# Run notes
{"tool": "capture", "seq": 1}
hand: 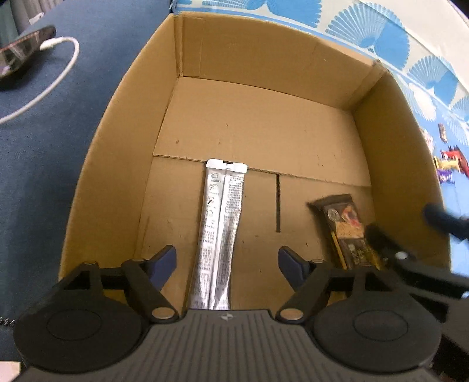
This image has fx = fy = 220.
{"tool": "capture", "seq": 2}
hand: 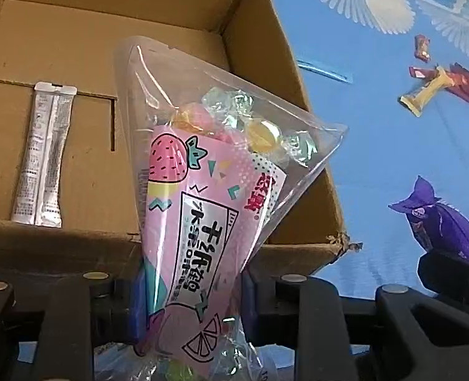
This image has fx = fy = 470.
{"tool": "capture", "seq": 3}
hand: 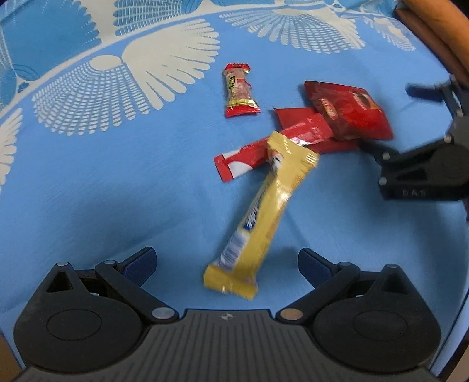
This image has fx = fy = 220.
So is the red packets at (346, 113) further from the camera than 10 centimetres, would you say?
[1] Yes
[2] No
[1]
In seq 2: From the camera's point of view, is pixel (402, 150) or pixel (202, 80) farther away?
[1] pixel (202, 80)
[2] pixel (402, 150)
[2]
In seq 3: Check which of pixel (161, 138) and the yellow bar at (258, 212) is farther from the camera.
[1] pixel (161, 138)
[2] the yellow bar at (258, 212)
[1]
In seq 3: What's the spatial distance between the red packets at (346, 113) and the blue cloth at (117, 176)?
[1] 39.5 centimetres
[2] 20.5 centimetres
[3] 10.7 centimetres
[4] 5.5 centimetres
[2]
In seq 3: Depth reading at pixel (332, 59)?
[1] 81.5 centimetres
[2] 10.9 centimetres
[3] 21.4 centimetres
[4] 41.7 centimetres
[3]
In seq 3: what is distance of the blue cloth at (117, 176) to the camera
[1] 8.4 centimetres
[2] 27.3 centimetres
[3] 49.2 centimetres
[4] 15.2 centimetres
[4]
